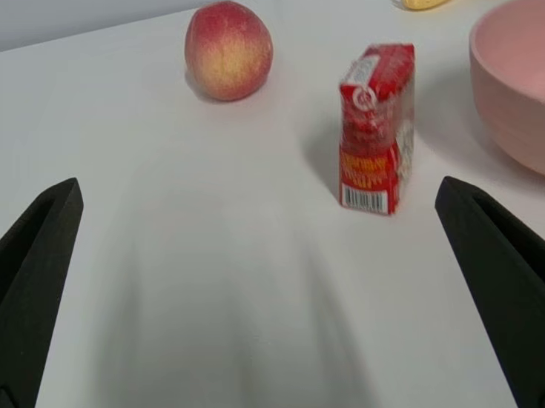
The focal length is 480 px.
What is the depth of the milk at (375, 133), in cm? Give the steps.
Actual size ≈ 9.6 cm
Opposite edges: (374, 213), (377, 43)
Size in the image = √((377 − 374)² + (213 − 43)²) = 170 px
Depth = focal length × actual size ÷ size in the image = 480 × 9.6 ÷ 170 = 27.1 cm
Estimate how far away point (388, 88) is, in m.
0.238
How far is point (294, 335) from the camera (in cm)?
24.2
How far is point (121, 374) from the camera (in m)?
0.243
